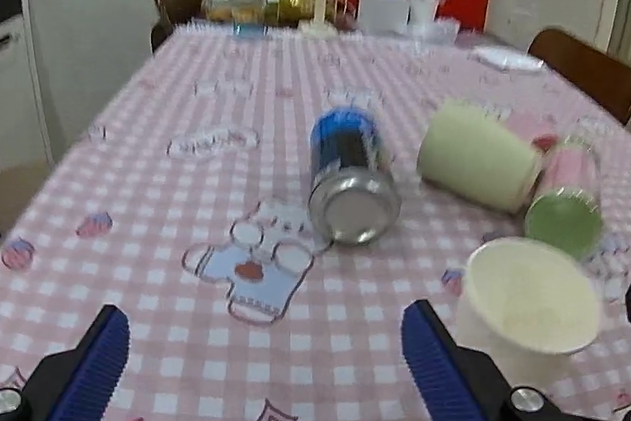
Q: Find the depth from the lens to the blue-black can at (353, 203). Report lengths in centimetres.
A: 31
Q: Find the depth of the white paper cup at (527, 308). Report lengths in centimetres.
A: 20
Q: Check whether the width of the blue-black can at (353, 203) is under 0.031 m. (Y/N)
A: N
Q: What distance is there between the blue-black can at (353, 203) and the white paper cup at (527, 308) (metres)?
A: 0.14
